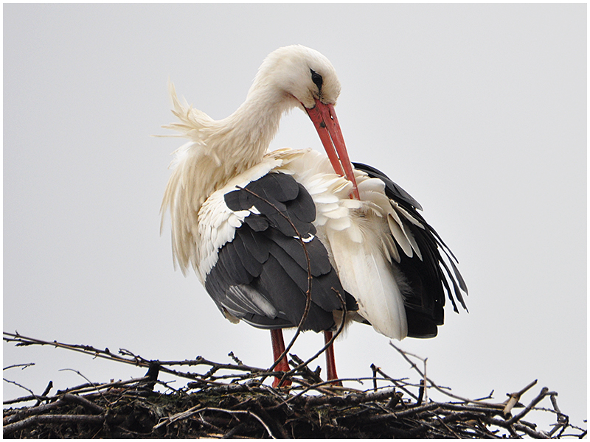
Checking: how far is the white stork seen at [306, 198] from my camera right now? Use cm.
139.9 cm

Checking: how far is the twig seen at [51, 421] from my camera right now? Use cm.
118.1 cm

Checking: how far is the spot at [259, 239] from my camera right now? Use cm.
138.1 cm

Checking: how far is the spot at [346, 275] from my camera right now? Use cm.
132.9 cm

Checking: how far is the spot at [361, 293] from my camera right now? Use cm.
131.2 cm

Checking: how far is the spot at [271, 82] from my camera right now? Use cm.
154.3 cm

